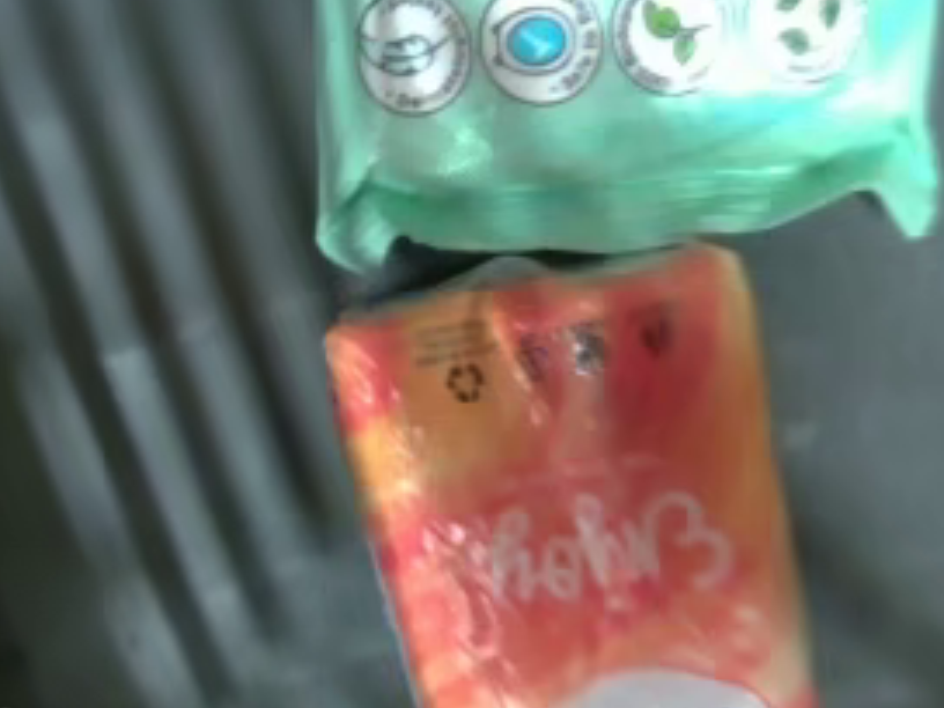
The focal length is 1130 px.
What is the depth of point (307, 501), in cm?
16.7
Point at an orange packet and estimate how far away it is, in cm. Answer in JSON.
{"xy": [553, 397], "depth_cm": 13.3}
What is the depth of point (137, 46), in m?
0.150
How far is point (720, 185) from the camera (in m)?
0.138
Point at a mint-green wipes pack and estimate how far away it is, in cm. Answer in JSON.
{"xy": [629, 19], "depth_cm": 13.1}
